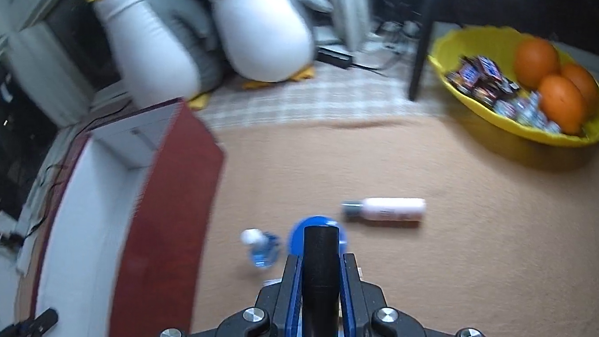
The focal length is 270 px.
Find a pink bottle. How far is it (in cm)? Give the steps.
Location: (387, 212)
Edges: (343, 208), (425, 210)
Size in the image = √((425 − 343)² + (210 − 208)²) = 82 px
Real size ≈ 7.3 cm
Depth = focal length × real size ÷ size in the image = 270 × 7.3 ÷ 82 = 24.0 cm
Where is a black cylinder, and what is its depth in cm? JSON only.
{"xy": [320, 279], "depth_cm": 10.7}
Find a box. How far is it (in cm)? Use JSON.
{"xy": [163, 220], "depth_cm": 20.5}
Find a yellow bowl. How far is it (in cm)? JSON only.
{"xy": [472, 42], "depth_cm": 29.5}
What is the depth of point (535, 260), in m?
0.194
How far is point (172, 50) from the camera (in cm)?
30.4
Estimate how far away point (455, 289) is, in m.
0.202
